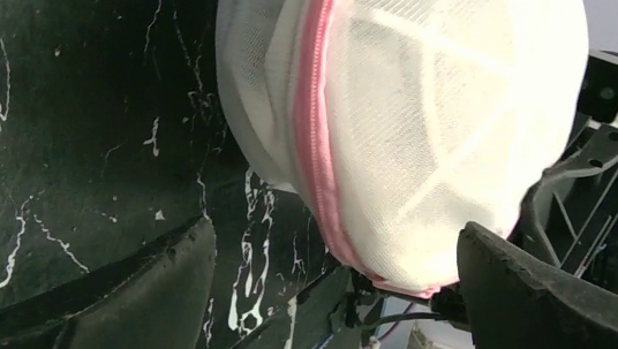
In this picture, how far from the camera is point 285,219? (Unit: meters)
0.329 m
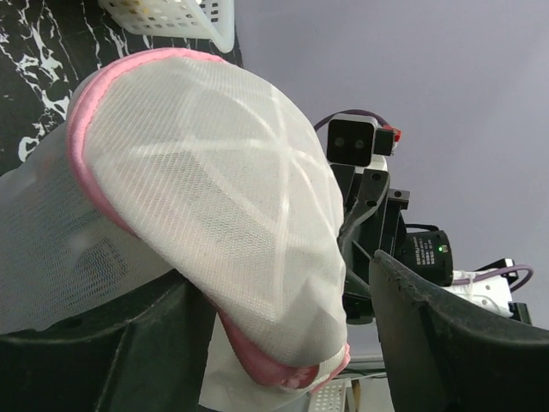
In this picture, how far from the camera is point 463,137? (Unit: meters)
0.711 m
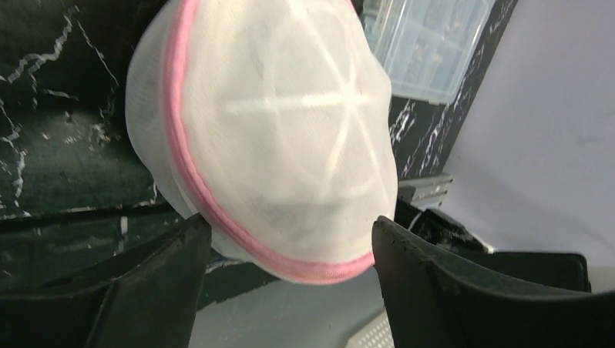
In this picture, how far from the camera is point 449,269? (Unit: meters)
0.085 m
